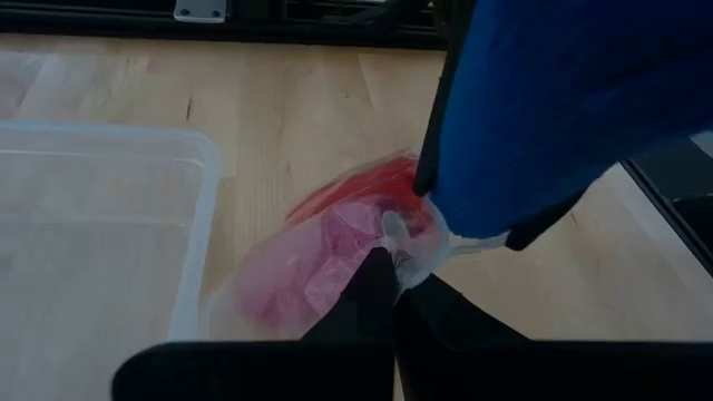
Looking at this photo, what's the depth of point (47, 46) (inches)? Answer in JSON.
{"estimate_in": 13.6}
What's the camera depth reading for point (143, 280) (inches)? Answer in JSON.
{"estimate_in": 9.0}
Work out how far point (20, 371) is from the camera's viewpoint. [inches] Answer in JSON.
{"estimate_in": 7.5}
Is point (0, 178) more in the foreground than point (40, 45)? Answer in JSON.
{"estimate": true}
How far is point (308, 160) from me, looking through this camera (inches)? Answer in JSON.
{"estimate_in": 12.2}
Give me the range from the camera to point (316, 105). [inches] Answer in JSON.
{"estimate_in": 14.0}
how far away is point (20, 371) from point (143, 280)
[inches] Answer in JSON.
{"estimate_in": 2.7}
